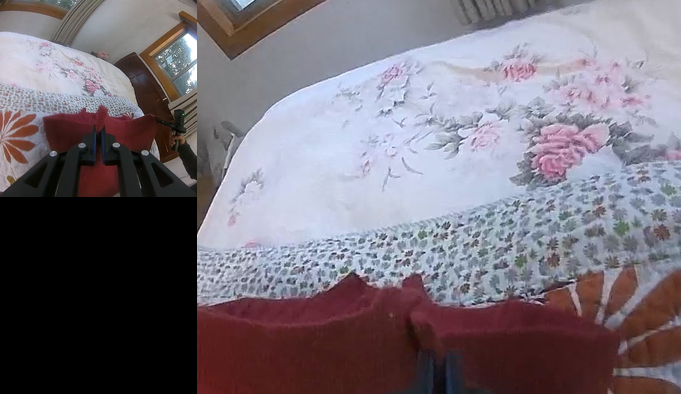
For the surface at (242, 237) versus the surface at (652, 88), closer to the camera is the surface at (652, 88).
Relative to the camera, the surface at (350, 77) sits at a depth of 1.295 m.
Comparing the surface at (201, 287) with the surface at (449, 97), the object at greater depth is the surface at (449, 97).
The depth of the surface at (666, 65) is 0.629 m.
From the look of it, the surface at (237, 214) is 1.130 m from the camera.
The real-world distance between the surface at (666, 65) and the surface at (201, 287) is approximately 0.978 m.
